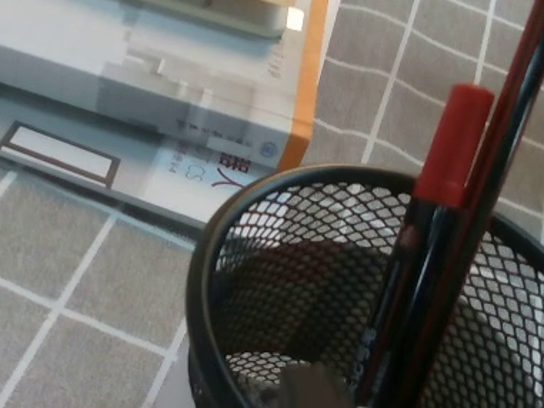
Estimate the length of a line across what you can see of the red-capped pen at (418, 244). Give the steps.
Real span ≈ 1.1 cm
Edges: (399, 238), (450, 256)
Span in the image = √((450 - 399)² + (256 - 238)²) = 54 px
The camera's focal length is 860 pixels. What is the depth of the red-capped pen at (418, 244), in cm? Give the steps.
Distance from the camera = focal length · real span / span in the image = 860 · 1.1 / 54 = 17.5 cm
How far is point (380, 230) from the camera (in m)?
0.209
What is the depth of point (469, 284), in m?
0.204
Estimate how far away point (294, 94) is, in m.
0.337
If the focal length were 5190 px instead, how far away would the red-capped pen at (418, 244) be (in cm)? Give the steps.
Distance from the camera = focal length · real span / span in the image = 5190 · 1.1 / 54 = 105.7 cm
